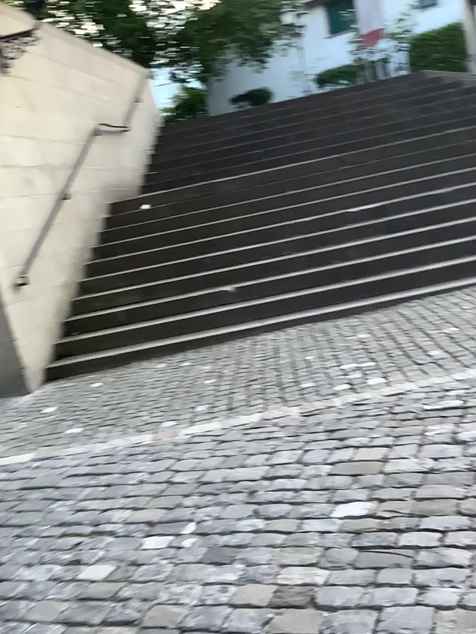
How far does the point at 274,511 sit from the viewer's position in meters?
3.21

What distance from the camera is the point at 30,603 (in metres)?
2.84

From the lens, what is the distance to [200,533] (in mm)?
3154

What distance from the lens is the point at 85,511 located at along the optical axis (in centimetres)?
367

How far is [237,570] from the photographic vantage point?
277cm

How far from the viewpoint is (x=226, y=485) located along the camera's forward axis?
363cm

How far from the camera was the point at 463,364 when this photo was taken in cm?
469

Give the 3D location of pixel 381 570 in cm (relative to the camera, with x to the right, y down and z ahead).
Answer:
(47, 83, 252)

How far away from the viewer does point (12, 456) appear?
194 inches

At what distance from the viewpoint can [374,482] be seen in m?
3.25
